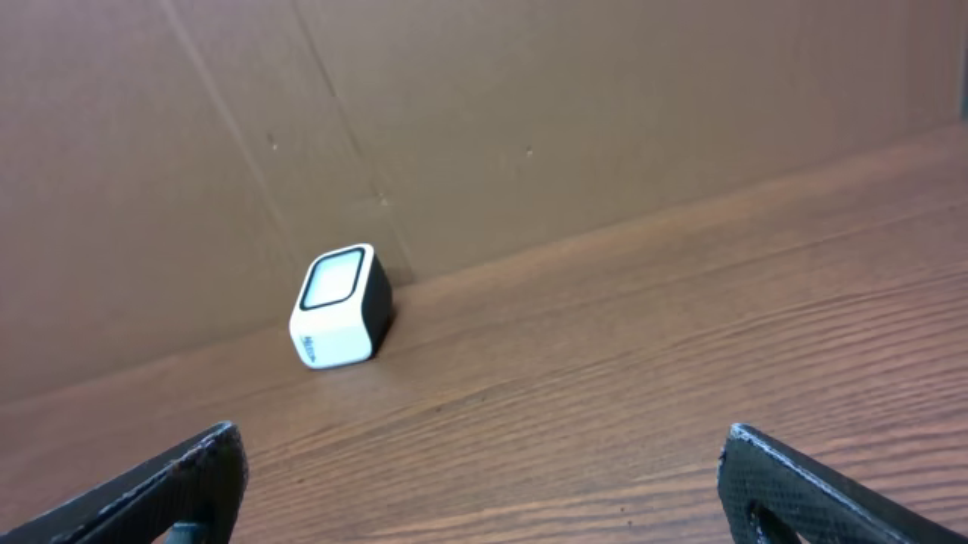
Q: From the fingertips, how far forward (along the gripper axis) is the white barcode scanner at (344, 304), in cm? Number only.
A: 38.0
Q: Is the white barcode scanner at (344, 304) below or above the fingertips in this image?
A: Above
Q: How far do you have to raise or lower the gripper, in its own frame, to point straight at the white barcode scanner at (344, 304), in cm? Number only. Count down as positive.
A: 17.5
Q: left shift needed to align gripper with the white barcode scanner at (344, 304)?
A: Yes
